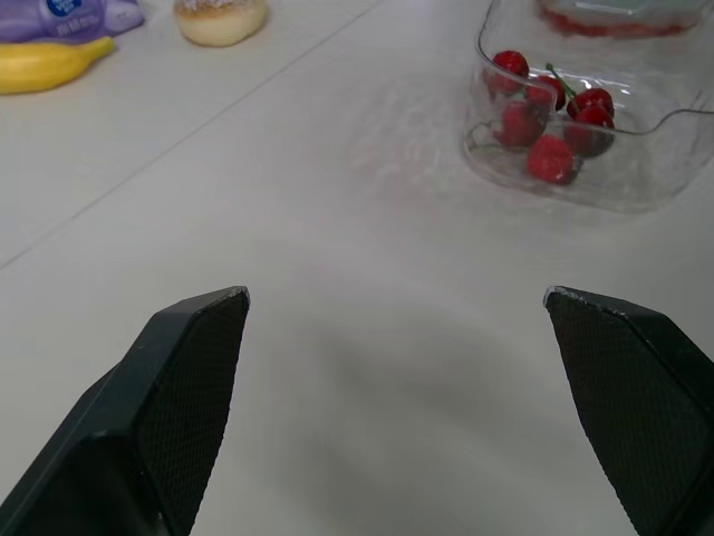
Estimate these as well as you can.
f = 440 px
**Question:** Check whether pixel (548,232) lies at a greater depth than pixel (127,41). (yes/no)
**Answer:** no

**Question:** Between pixel (620,395) and pixel (548,232), what's the distance?
**Answer:** 0.198 m

**Question:** How far away from the viewer does pixel (12,34) sit?
**Answer:** 0.343 m

